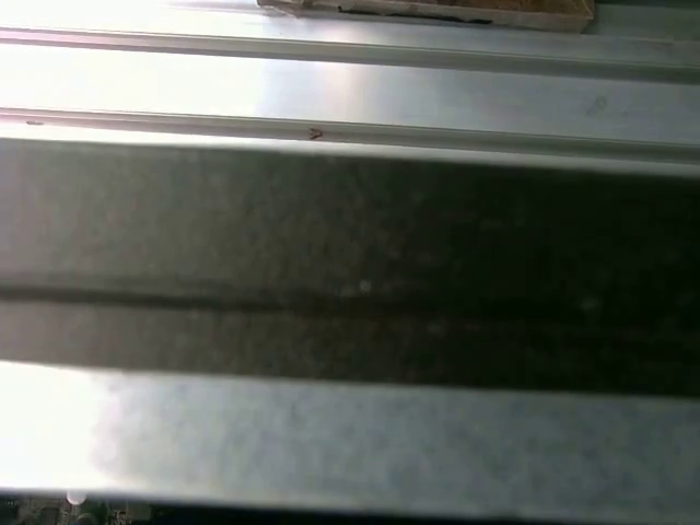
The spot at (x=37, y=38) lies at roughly 206 millimetres from the camera.
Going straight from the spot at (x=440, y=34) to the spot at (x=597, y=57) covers 77 millimetres.
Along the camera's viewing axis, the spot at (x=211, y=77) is 205 millimetres out.
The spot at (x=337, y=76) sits 206 millimetres from the camera.
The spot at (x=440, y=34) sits 208 millimetres from the camera.
